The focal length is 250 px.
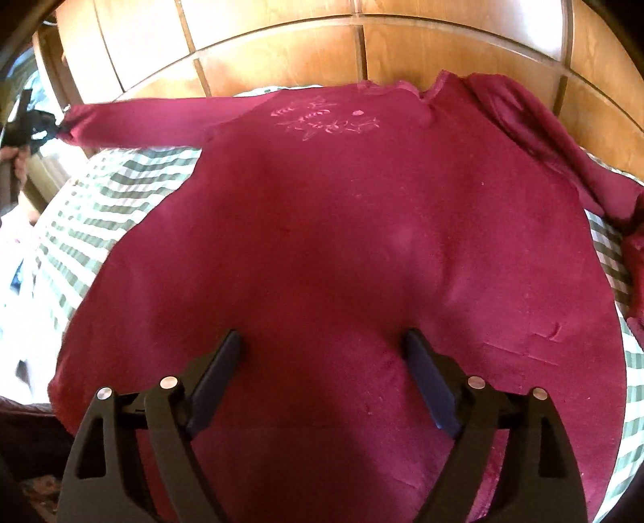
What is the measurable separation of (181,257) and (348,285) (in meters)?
0.112

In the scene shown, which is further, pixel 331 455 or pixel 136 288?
pixel 136 288

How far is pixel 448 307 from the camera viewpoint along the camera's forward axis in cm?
11.7

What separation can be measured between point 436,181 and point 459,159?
41 millimetres

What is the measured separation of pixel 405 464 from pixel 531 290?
12.0 cm

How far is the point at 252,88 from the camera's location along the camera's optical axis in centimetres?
44.8

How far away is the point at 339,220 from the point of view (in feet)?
0.498

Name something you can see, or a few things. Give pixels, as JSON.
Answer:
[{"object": "green-and-white striped sheet", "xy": [105, 201]}]

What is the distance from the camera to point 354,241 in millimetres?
143

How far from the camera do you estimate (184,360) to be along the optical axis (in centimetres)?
11.4

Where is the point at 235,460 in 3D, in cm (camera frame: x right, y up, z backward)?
(-4.0, -8.9, -8.6)

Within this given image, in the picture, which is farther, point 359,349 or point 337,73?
point 337,73

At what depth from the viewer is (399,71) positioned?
0.335 meters

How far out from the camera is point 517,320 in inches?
4.14

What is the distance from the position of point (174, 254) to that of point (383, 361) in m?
0.149

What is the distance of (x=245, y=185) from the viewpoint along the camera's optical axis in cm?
18.1

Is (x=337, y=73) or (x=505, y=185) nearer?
(x=505, y=185)

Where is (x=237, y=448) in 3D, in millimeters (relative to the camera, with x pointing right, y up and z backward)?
(-39, -84, -89)
